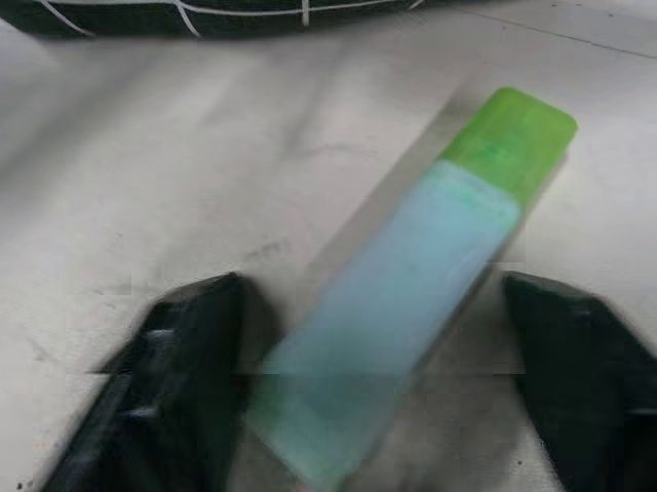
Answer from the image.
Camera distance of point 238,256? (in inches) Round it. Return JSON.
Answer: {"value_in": 4}
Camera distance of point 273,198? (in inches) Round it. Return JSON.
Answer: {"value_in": 4}
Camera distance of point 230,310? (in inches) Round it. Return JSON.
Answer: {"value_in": 3}
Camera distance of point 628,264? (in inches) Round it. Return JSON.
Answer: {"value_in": 4}
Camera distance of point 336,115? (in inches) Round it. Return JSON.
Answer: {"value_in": 5}
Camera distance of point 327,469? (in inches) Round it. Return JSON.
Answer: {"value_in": 3}
